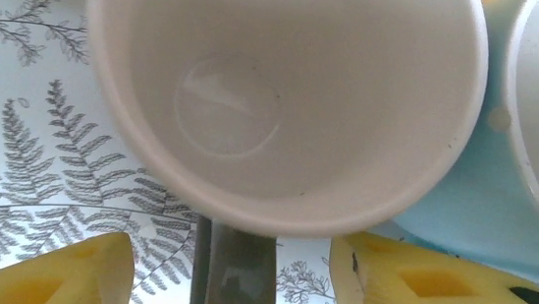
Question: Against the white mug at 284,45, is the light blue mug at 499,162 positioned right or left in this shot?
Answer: Right

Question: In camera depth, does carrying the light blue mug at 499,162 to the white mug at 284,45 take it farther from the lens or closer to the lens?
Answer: Farther

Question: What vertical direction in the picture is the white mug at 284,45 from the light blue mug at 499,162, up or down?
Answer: Up

